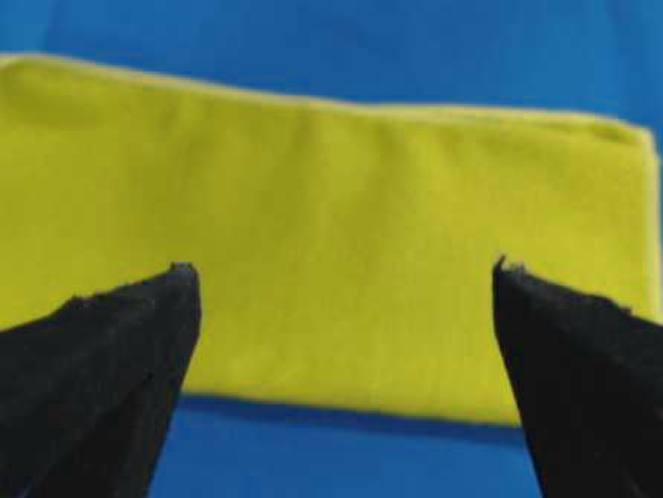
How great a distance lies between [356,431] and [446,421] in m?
0.03

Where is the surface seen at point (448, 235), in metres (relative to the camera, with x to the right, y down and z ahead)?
(0.045, -0.005, 0.367)

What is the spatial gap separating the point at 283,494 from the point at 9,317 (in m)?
0.12

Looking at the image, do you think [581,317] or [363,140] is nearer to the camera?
[581,317]

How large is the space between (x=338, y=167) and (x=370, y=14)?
0.09 meters

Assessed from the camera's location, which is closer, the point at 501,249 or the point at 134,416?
the point at 134,416

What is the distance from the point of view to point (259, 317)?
35.7 centimetres

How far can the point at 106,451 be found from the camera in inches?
4.70

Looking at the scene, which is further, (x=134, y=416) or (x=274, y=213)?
(x=274, y=213)

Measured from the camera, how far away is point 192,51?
416mm

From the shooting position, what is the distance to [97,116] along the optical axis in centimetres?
39.4

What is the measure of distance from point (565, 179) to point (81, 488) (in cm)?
29.7

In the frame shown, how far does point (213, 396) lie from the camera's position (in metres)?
0.35

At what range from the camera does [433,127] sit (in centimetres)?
38.8

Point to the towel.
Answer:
[314,247]

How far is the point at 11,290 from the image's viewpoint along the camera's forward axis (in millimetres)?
360

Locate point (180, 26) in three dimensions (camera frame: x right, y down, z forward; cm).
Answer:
(-6.7, -9.9, 42.3)

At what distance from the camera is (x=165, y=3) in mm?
428
